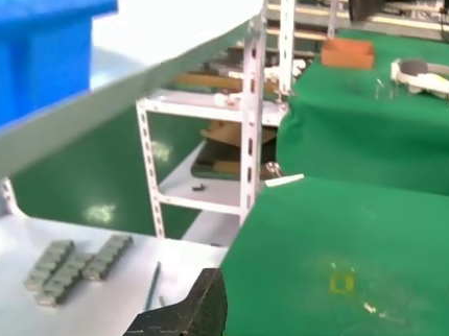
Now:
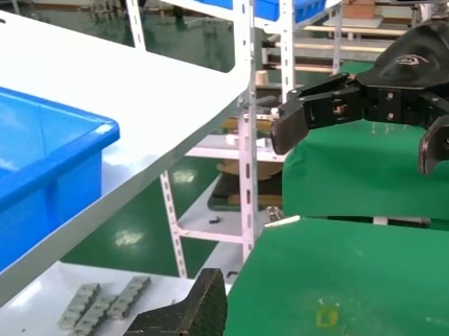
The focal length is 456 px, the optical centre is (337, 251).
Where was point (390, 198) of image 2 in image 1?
[393, 167]
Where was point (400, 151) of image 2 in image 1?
[404, 118]
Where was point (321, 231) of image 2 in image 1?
[327, 191]
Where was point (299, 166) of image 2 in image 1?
[295, 130]
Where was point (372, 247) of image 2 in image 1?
[384, 211]
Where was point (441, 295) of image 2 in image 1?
out of view
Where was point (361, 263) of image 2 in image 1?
[376, 227]
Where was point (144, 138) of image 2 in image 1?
[142, 42]
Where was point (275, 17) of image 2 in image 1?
out of view
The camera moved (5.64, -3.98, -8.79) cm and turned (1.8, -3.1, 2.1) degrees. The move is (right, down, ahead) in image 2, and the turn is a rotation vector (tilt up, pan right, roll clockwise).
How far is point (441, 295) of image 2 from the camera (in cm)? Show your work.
In image 1: out of view, so can't triangulate
Depth ≈ 74.1 cm
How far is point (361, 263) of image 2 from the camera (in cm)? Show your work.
In image 1: (376, 227)
Lens distortion: small
Without the rotation = (376, 227) rotated by (-1.8, 3.1, -2.1) degrees = (400, 239)
Parallax in x = 400 - 361 = 39 px
Pixels from centre = 400 - 337 = 63 px
Depth = (focal length · move right - pixels from centre · move ahead) / parallax = (456 · 5.64 - 63 · (-8.79)) / 39 = (2571.84 - (-553.77)) / 39 = 3125.61 / 39 = 80.1 cm
